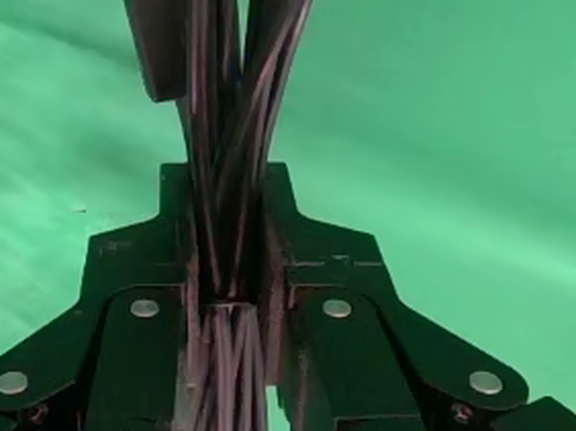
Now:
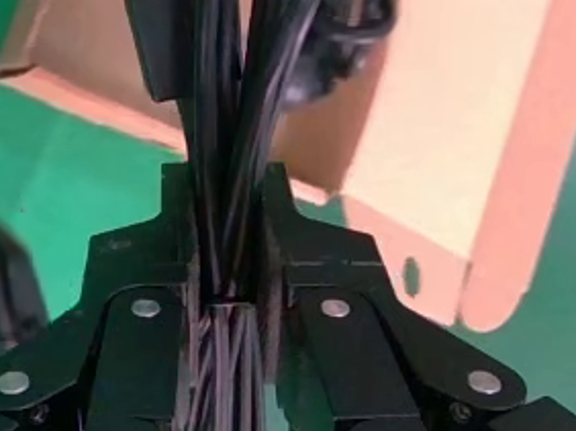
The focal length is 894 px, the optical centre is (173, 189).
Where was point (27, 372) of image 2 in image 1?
on the gripper
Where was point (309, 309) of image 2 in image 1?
on the gripper
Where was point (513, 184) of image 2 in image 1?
out of view
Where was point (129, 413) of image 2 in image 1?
on the gripper
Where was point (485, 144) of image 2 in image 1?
out of view
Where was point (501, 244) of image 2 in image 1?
out of view
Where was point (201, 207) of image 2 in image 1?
on the gripper
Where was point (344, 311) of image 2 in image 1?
on the gripper
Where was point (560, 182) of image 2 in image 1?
out of view
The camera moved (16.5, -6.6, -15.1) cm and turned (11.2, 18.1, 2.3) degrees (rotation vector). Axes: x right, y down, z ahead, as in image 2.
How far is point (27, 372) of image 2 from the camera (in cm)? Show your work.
Match in image 1: it moves with the camera, so can't triangulate
Estimated depth ≈ 10.3 cm
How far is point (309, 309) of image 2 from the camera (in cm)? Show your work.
Match in image 1: it moves with the camera, so can't triangulate
Estimated depth ≈ 11.3 cm
